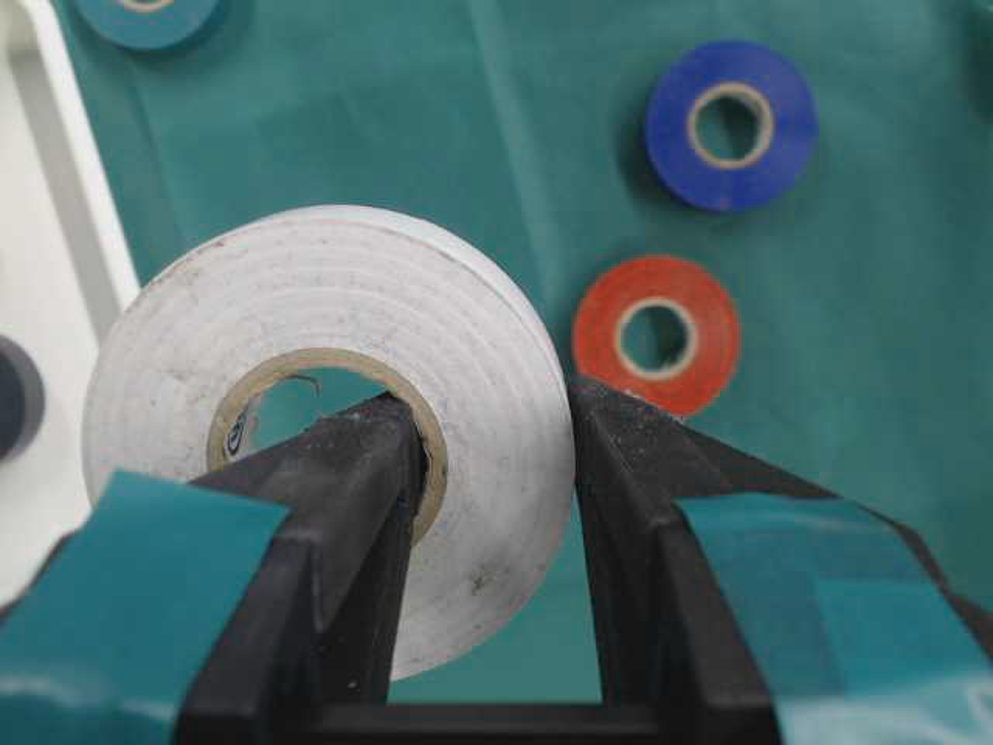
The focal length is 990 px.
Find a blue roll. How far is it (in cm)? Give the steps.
Position in the image: (739, 70)
Edge pixels: (670, 187), (792, 65)
Size in the image = √((792 − 670)² + (187 − 65)²) = 173 px
Real size ≈ 7.6 cm
Depth = focal length × real size / size in the image = 990 × 7.6 / 173 = 43.5 cm
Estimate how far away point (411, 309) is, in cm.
14.2
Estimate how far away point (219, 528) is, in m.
0.088
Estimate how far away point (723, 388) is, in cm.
46.9
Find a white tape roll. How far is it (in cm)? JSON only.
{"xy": [370, 291], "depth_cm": 14.1}
